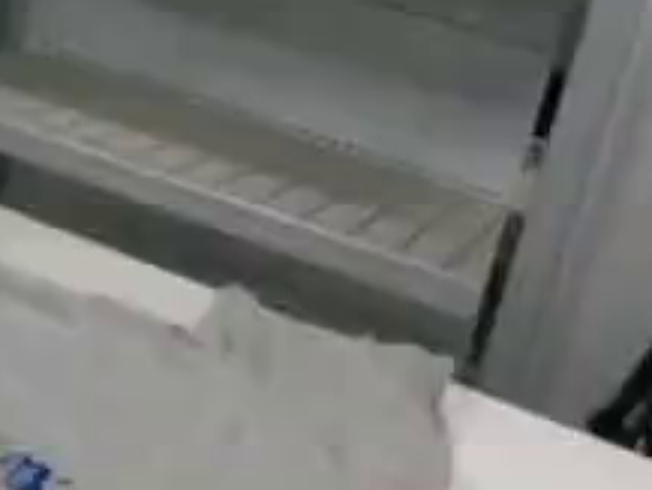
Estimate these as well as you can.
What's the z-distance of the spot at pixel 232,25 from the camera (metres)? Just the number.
1.49
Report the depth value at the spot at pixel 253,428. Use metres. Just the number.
0.55
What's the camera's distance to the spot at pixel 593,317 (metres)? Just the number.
1.50
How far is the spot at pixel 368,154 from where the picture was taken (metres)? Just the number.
1.44
